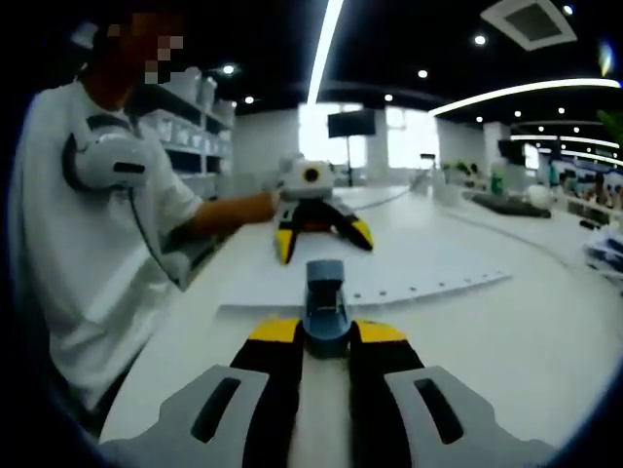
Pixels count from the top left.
Query: Measure the width of the blue punch from the image. Measure in meters.
Result: 0.025 metres.
Query: Compute the depth of the blue punch in camera coordinates.
A: 0.108 metres
B: 0.066 metres
Result: A: 0.108 metres
